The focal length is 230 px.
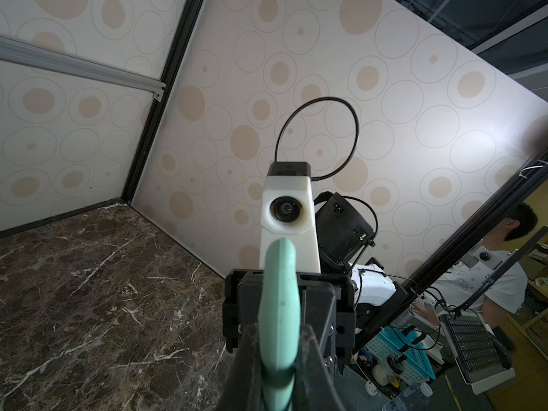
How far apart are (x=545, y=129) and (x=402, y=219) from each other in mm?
375

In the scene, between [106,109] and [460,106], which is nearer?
[460,106]

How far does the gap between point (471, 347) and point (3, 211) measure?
50.24 inches

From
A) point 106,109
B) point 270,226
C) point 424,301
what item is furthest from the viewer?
point 424,301

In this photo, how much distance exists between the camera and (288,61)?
2.206 feet

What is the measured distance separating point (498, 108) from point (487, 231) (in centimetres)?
29.8

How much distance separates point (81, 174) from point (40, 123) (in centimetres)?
19.9

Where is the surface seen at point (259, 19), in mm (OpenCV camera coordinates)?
(-42, -505, 665)

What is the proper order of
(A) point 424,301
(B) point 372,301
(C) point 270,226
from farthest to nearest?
(A) point 424,301
(B) point 372,301
(C) point 270,226

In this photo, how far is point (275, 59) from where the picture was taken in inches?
26.77

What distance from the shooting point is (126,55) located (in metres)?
0.62

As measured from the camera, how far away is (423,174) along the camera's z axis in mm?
656

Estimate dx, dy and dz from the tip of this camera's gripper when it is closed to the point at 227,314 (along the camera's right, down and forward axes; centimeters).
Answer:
(-3.9, 3.3, 9.3)

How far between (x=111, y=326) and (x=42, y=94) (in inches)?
20.43

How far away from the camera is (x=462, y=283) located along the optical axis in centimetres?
67.9

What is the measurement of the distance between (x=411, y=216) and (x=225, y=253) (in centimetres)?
65.7

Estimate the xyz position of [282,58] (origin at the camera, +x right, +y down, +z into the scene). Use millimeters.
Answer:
(24, -406, 675)

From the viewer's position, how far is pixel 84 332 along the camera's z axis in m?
0.51

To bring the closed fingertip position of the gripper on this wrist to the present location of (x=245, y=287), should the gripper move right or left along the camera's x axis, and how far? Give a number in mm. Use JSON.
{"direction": "left", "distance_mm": 21}

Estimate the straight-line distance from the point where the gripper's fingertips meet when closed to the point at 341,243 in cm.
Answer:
15.8

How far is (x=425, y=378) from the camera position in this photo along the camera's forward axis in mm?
907

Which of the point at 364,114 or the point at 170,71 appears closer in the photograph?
the point at 364,114

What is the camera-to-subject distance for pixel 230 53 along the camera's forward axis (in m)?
0.71

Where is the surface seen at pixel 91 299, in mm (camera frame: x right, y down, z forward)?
(-448, 217, 571)

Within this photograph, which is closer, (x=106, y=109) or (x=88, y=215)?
(x=106, y=109)

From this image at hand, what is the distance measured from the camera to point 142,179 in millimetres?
918

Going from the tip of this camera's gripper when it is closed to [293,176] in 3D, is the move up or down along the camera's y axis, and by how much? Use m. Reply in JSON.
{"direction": "up", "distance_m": 0.069}
